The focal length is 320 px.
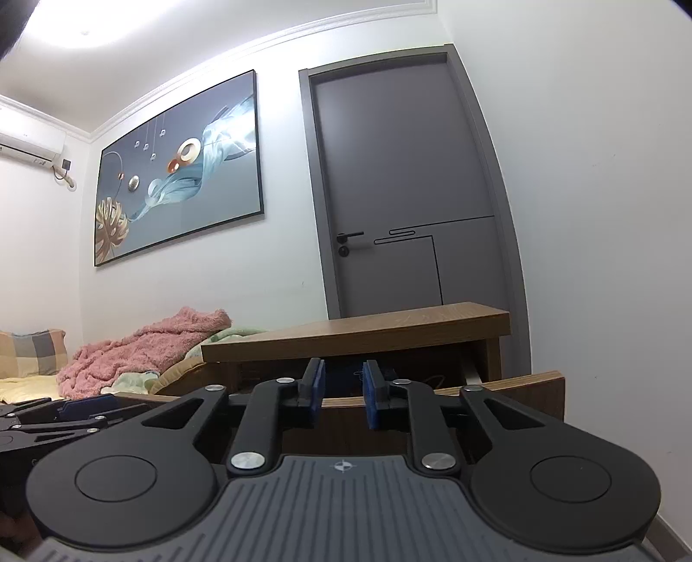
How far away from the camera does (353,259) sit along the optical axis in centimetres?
153.1

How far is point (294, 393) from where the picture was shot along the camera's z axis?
9.6cm

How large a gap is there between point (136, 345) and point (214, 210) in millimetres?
837

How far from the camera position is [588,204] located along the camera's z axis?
2.123 ft

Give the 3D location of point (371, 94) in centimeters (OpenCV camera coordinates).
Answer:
(13.7, -105.5, 150.9)

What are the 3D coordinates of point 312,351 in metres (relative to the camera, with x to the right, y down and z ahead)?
(-0.038, 0.069, 0.361)

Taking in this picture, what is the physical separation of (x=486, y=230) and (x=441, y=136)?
1.717 feet

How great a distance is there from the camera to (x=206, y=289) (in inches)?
64.60

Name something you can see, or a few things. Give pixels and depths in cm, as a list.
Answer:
- pink fluffy blanket (147,350): 106.0 cm
- brown wooden nightstand (367,333): 34.5 cm

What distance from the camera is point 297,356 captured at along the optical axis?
366 millimetres

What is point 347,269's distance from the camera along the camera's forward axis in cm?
153.6

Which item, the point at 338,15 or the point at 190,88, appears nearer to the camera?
the point at 338,15

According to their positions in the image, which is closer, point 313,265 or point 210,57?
point 313,265

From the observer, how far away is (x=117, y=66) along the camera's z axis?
1459mm

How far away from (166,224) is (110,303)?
753 millimetres

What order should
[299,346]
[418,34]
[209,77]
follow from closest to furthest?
[299,346]
[418,34]
[209,77]

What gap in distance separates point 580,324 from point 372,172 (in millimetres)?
1151

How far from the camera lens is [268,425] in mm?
69
